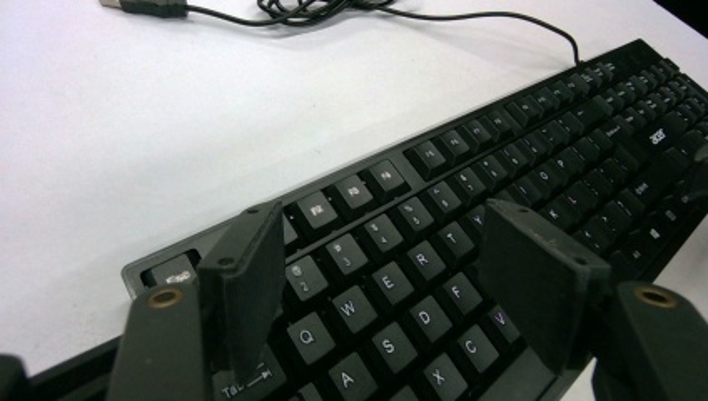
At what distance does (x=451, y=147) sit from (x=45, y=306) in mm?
181

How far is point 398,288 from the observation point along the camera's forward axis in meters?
0.141

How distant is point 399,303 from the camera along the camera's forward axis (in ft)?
0.455

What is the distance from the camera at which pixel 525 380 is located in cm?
13.8

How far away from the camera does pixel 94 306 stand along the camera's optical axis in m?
0.130

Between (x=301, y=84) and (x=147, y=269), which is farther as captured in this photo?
(x=301, y=84)

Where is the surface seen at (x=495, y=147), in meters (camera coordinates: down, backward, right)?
(-0.029, -0.200, 0.078)

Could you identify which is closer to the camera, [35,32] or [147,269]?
[147,269]

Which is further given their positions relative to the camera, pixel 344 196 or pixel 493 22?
pixel 493 22

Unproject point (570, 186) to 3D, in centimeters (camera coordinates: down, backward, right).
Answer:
(-0.8, -20.0, 12.0)

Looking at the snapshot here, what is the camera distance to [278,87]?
0.685ft

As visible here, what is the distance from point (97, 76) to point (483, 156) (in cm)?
20.3

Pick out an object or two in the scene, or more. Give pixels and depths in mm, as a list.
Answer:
- Q-W-E keys (393, 283): 141 mm

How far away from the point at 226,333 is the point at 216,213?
10.1 cm

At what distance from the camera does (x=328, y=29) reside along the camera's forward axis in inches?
9.77

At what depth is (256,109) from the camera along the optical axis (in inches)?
7.74

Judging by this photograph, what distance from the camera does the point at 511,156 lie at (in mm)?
195

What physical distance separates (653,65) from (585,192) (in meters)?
0.192
